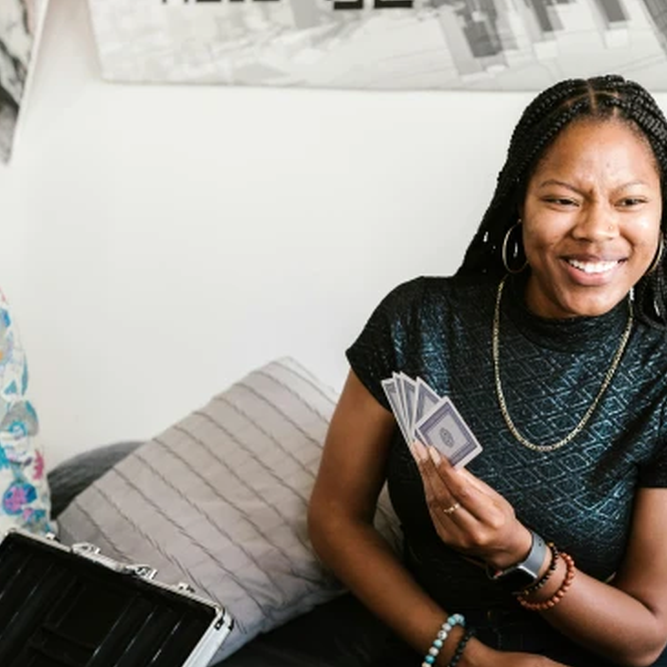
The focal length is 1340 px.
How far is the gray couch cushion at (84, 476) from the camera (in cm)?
275.0
